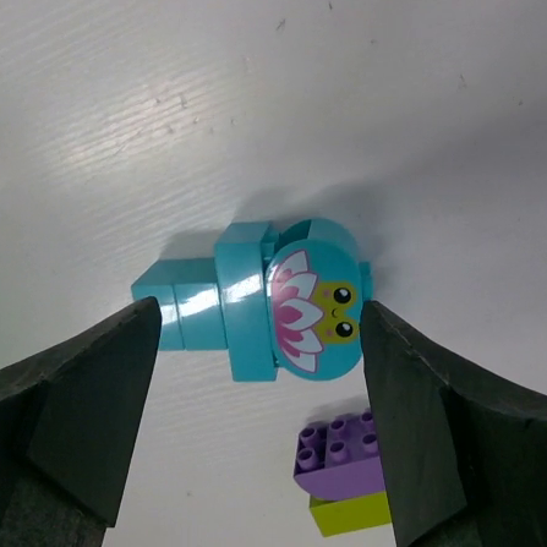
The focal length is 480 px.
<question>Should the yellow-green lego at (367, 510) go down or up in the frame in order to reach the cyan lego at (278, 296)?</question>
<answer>Up</answer>
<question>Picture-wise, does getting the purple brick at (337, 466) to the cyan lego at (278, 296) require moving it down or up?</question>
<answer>Up</answer>
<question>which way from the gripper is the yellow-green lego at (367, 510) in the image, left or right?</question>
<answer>Right</answer>
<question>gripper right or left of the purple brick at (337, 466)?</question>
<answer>Left</answer>
